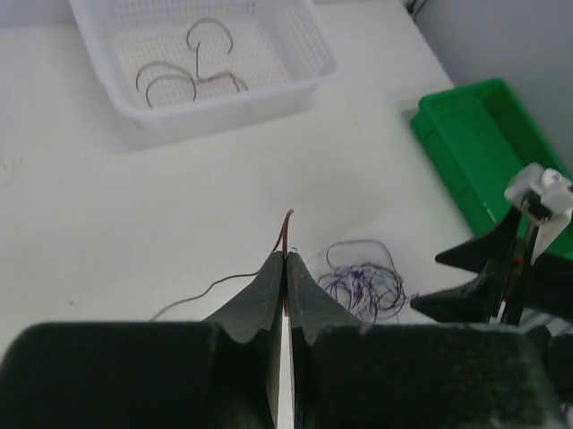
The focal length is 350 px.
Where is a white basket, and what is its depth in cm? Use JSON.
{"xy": [283, 57], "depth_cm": 64.3}
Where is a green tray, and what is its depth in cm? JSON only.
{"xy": [476, 131], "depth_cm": 73.7}
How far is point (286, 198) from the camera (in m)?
0.558
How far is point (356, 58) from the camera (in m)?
0.712
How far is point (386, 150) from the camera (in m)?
0.647
